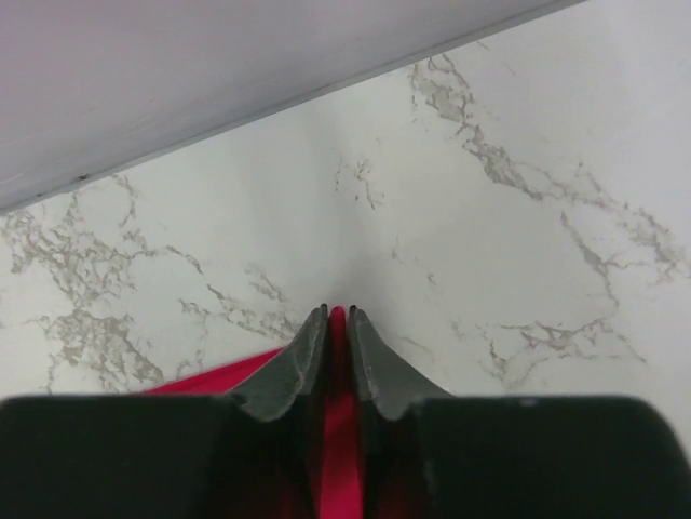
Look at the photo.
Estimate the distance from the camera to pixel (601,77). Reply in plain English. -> The distance from the camera to pixel (601,77) comes out to 0.156 m.
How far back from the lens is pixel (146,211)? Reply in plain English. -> In camera coordinates, pixel (146,211) has a depth of 0.162 m.
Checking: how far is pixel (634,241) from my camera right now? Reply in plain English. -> The image puts pixel (634,241) at a depth of 0.151 m.
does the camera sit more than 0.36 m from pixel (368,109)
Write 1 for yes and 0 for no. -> 0
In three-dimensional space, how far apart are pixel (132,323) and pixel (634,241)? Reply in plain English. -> Straight-line distance, pixel (132,323) to pixel (634,241): 0.188 m.
